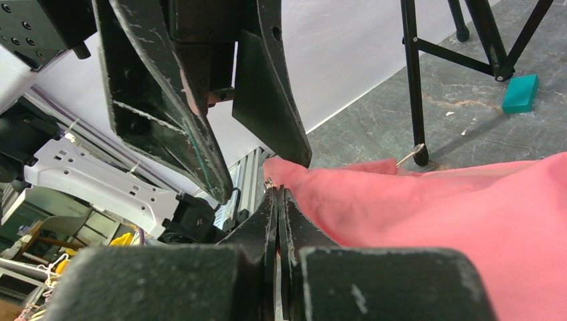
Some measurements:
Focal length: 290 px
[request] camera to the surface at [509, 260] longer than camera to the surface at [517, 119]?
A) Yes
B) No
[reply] B
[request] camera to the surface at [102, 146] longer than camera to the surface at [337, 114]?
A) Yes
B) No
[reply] A
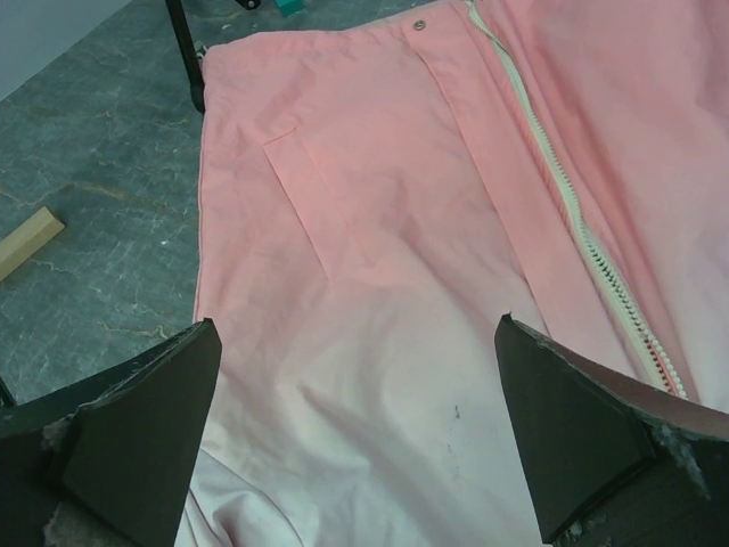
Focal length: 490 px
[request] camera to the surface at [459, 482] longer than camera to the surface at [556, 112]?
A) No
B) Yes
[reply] A
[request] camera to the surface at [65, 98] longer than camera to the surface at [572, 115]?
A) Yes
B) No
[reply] A
